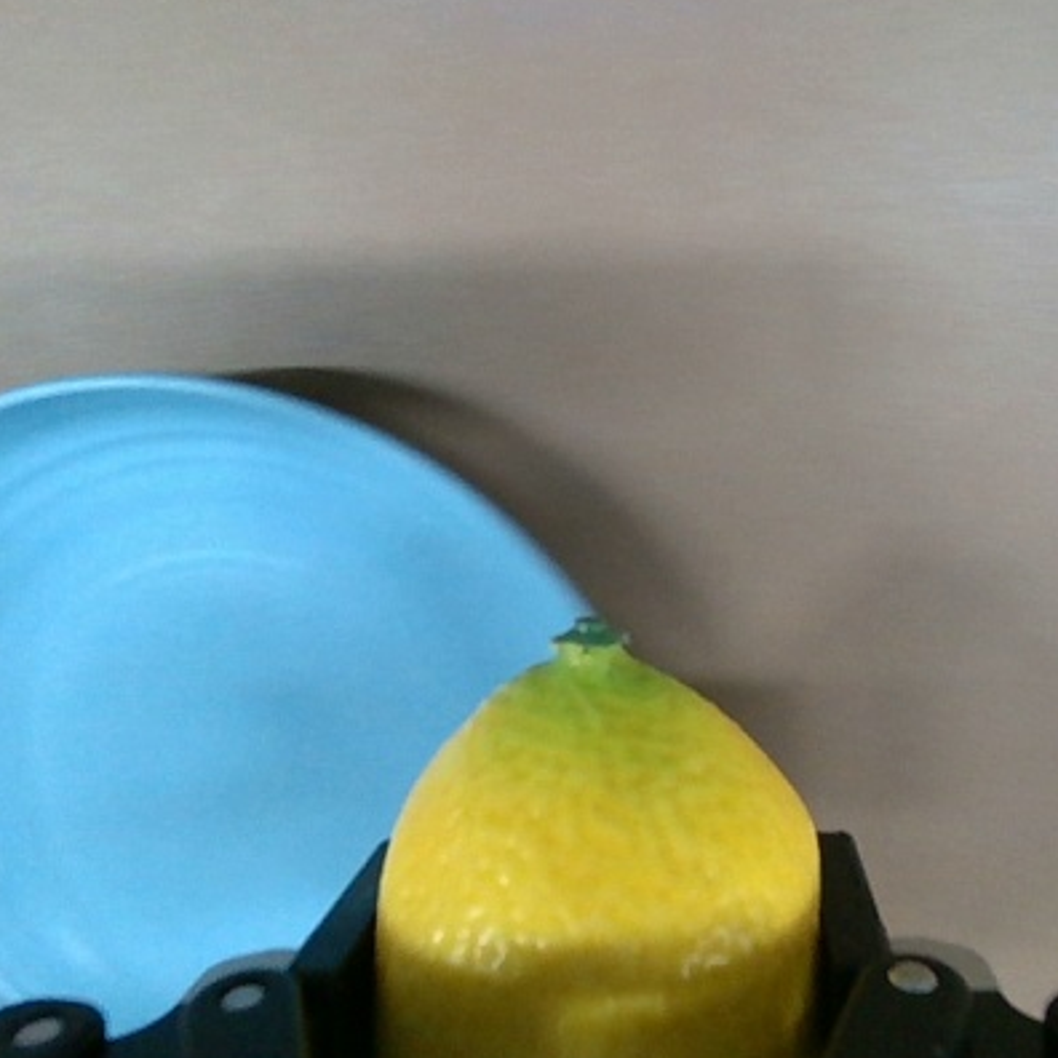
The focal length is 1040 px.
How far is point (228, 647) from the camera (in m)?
0.219
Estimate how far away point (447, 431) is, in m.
0.212
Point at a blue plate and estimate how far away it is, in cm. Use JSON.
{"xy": [161, 629], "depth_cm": 22.0}
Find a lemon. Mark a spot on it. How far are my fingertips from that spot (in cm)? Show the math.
Where the fingertips would meet: pixel (614, 875), depth ≈ 16.4 cm
Lemon: pixel (602, 880), depth ≈ 11.2 cm
Ahead = object depth − fingertip depth = 11.2 − 16.4 = -5.2 cm
Right of the fingertips ≈ 0.2 cm
Down from the fingertips ≈ -1.8 cm
Straight-line distance = √(ahead² + right² + down²) = √((-5.2)² + 0.2² + (-1.8)²) = 5.5 cm
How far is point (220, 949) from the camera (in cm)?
23.2
